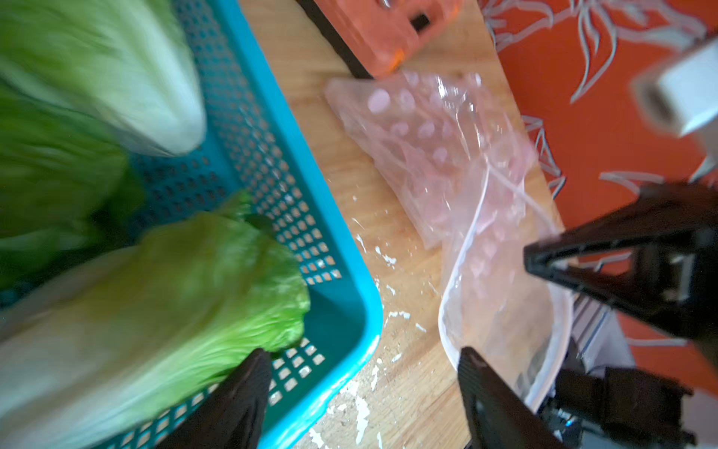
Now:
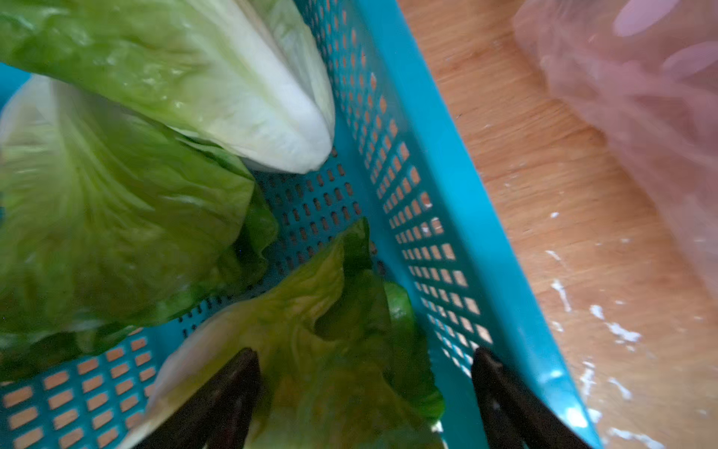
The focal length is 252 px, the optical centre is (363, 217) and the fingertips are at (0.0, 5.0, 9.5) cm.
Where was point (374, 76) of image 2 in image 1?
[249, 90]
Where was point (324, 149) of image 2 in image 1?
[196, 136]
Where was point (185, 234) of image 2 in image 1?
[53, 177]
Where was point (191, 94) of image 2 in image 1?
[95, 66]
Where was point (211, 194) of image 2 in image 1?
[80, 152]
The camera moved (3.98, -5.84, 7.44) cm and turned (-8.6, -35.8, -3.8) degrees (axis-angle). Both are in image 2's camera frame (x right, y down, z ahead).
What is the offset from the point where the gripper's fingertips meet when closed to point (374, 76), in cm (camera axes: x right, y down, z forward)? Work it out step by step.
Match in image 1: (249, 90)
Lens distortion: small
Without the rotation = (249, 90) rotated by (8.6, 35.8, 3.8) degrees = (422, 46)
Shift in x = 422 - 374 = 48 px
Pixels from centre = 422 - 363 = 59 px
Depth = (focal length · move right - pixels from centre · move ahead) / shift = (252 · 3.98 - 59 · 7.44) / 48 = (1002.96 - 438.96) / 48 = 564 / 48 = 11.8 cm
Right of the camera ≈ 0.5 cm
Down from the camera ≈ -6.2 cm
From the fingertips = (right, down, depth) - fingertips = (0.5, -6.2, 11.8) - (0.0, 5.0, 9.5) = (0.5, -11.2, 2.3) cm
Would the fingertips close on that exact spot? no
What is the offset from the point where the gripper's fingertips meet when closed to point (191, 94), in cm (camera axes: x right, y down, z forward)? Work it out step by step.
Match in image 1: (95, 66)
Lens distortion: small
Without the rotation = (95, 66) rotated by (8.6, 35.8, 3.8) degrees = (313, 59)
Shift in x = 313 - 191 = 122 px
Pixels from centre = 313 - 363 = -50 px
Depth = (focal length · move right - pixels from centre · move ahead) / shift = (252 · 3.98 - (-50) · 7.44) / 122 = (1002.96 - (-372)) / 122 = 1374.96 / 122 = 11.3 cm
Right of the camera ≈ -7.8 cm
Down from the camera ≈ -5.1 cm
From the fingertips = (right, down, depth) - fingertips = (-7.8, -5.1, 11.3) - (0.0, 5.0, 9.5) = (-7.8, -10.1, 1.8) cm
Would the fingertips close on that exact spot? no
